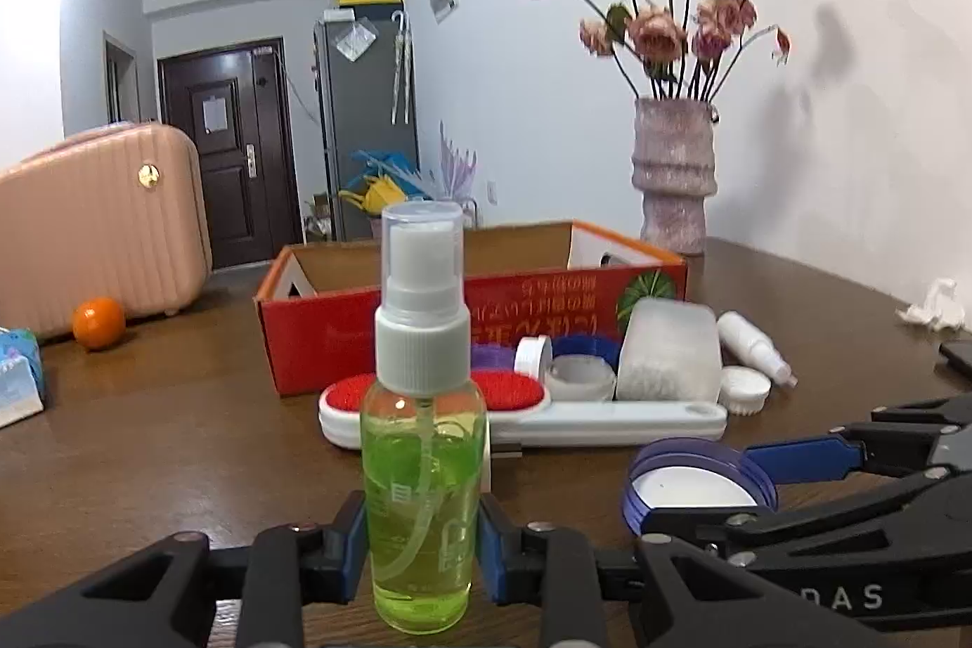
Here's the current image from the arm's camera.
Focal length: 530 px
Q1. From this photo, how wide is the green spray bottle? Roughly is fine.
A1. 3 centimeters

Q2. Give the depth of the pink suitcase relative to the camera. Roughly is fine.
A2. 52 centimeters

Q3. Distance from camera: which is greater, the green spray bottle or the translucent white container?
A3. the translucent white container

